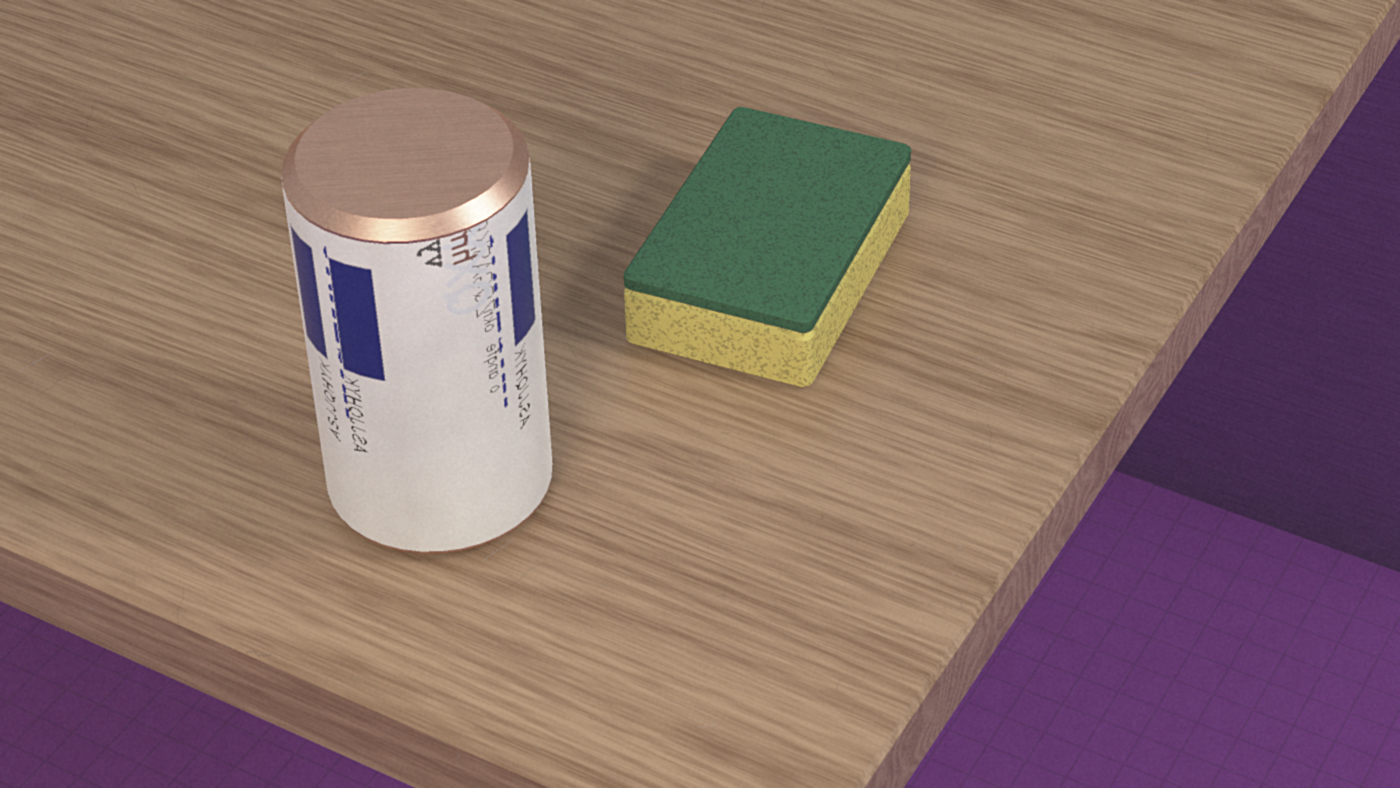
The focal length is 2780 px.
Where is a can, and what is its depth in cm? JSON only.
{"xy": [421, 316], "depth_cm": 73.2}
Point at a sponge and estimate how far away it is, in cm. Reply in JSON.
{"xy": [768, 246], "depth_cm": 85.3}
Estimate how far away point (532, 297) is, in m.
0.759
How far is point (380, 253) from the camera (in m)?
0.718
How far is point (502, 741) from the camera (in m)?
0.743
